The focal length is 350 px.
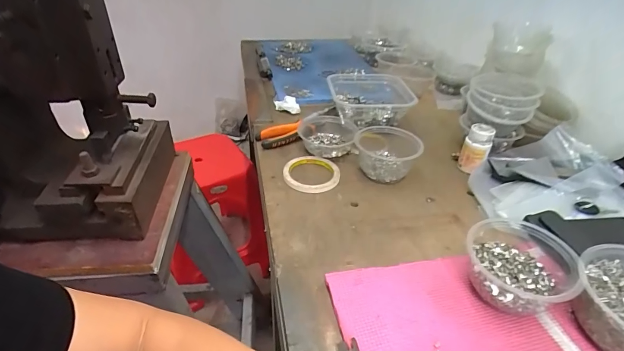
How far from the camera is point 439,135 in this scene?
0.770 metres

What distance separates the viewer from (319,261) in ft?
1.496

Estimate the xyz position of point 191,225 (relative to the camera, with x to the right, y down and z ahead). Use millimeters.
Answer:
(-288, 120, 827)

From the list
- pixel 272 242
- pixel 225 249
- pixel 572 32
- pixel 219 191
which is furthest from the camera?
pixel 219 191

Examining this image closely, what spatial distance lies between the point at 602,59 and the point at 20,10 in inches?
34.72

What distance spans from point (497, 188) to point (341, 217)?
10.71 inches

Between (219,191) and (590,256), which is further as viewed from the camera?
(219,191)

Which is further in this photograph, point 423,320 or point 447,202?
point 447,202

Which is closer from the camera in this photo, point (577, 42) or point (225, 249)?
point (577, 42)

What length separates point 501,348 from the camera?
0.361 metres

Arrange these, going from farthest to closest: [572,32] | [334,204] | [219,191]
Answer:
[219,191], [572,32], [334,204]

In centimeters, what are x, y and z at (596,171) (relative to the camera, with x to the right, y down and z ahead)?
(48.6, -0.7, 59.2)

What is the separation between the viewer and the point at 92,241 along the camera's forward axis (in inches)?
19.78

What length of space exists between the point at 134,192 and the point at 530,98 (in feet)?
2.111

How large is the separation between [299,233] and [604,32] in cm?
64.4

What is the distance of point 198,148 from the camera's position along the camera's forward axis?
3.769ft

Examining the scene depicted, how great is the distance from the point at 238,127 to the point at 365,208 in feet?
4.192

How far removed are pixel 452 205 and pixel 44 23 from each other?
1.935 feet

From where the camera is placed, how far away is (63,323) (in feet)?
0.785

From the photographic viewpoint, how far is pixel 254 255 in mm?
1164

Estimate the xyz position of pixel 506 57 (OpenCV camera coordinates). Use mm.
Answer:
(397, -241, 708)

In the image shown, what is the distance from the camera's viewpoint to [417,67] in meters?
0.979

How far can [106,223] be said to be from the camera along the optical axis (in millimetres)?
498
